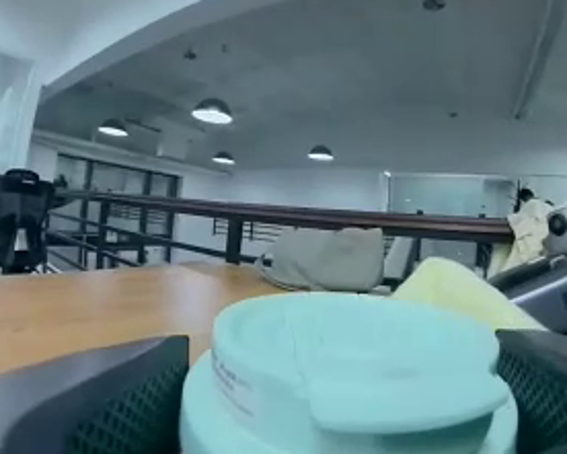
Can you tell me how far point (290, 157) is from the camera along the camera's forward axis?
6.31 meters

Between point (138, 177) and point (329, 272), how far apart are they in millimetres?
6409

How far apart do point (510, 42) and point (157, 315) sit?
14.018 ft

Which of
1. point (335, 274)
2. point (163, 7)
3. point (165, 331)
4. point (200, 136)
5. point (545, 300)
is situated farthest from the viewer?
point (200, 136)

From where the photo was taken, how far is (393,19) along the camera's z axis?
9.276 feet

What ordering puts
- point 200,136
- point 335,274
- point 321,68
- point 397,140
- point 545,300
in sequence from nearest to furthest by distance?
1. point 545,300
2. point 335,274
3. point 321,68
4. point 397,140
5. point 200,136

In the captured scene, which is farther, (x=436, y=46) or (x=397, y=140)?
(x=397, y=140)

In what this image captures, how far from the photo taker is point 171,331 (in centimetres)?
55.2

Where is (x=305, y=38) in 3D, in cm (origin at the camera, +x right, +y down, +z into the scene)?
(19.2, -236.7, 346.1)

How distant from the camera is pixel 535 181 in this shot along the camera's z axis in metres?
4.33

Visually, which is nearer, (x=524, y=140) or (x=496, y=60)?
(x=496, y=60)

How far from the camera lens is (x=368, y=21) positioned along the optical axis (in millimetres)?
2943

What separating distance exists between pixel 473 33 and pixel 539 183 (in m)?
3.28

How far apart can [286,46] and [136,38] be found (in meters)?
2.20

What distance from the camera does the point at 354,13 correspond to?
2.86 meters

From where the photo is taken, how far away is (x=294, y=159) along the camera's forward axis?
628.1 cm

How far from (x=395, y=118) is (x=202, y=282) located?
551.8 cm

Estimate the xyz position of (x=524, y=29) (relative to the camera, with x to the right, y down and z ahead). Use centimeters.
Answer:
(264.9, -221.5, 235.7)

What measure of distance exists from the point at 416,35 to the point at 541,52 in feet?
5.51

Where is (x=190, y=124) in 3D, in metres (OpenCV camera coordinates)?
(-1.939, -2.024, 6.093)

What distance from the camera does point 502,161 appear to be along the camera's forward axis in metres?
4.59

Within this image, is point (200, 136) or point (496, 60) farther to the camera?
point (200, 136)

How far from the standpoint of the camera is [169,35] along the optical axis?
6.616 feet
